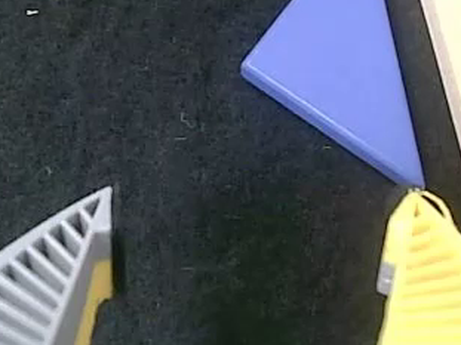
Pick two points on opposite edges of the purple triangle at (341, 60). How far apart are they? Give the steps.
Physical span ≈ 3.3 cm
Edge pixels: (248, 81), (394, 49)
Span in the image = √((394 - 248)² + (81 - 49)²) = 149 px
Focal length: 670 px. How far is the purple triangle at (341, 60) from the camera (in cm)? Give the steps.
Distance from the camera = focal length · physical span / span in the image = 670 · 3.3 / 149 = 14.8 cm
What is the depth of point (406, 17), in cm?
15.6
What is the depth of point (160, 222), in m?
0.15
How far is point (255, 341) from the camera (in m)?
0.14
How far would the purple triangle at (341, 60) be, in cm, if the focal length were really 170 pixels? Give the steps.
Distance from the camera = focal length · physical span / span in the image = 170 · 3.3 / 149 = 3.8 cm
